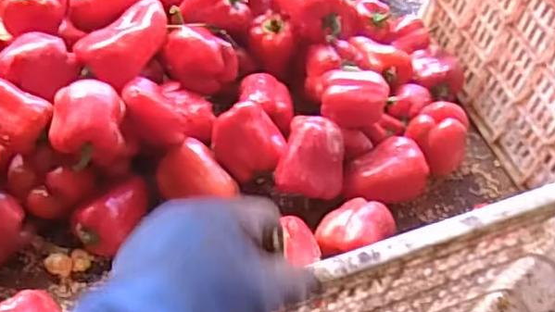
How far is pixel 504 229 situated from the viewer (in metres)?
0.562

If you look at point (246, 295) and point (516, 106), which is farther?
point (516, 106)

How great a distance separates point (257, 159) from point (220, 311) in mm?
509

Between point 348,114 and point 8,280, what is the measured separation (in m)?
0.466

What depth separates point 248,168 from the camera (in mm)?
822

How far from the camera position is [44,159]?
74.3cm

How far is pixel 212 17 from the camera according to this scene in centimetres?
89.9

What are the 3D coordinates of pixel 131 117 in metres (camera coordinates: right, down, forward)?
(-0.175, -0.046, 0.764)

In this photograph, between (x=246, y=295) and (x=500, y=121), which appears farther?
(x=500, y=121)

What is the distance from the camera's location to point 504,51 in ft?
2.921

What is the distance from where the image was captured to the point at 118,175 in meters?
0.804

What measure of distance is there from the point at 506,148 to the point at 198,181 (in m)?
0.452

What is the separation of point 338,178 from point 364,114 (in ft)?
0.295

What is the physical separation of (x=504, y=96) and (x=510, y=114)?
0.089 ft

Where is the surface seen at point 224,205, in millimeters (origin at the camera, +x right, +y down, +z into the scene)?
(-29, 28, 353)

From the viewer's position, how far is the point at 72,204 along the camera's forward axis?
74.6 centimetres

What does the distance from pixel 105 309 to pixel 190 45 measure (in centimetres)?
60.2

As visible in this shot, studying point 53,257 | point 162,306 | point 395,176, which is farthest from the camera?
point 395,176

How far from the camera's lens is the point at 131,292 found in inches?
11.77

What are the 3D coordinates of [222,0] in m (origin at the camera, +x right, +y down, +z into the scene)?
(-0.076, -0.216, 0.897)

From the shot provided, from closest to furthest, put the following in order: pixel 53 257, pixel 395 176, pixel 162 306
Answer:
pixel 162 306, pixel 53 257, pixel 395 176

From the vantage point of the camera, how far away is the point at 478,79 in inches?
37.37

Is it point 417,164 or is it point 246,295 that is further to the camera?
point 417,164
